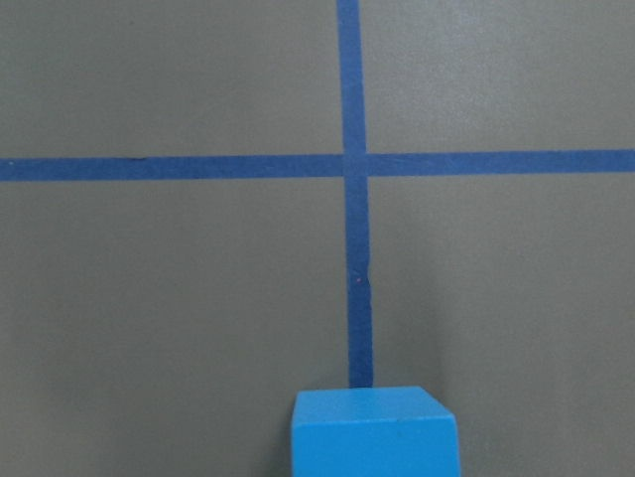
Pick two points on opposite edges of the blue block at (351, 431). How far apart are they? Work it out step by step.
Physical size ~ 4.7 cm
Opposite edges: (292, 431), (456, 431)
Size in the image = 456 - 292 = 164 px
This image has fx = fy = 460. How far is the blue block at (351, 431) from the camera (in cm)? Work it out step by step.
Depth = focal length * physical size / size in the image = 460 * 4.7 / 164 = 13.2 cm
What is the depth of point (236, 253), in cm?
19.0
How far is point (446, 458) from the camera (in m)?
0.128
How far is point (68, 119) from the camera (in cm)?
19.7
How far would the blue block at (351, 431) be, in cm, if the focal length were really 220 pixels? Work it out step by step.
Depth = focal length * physical size / size in the image = 220 * 4.7 / 164 = 6.3 cm
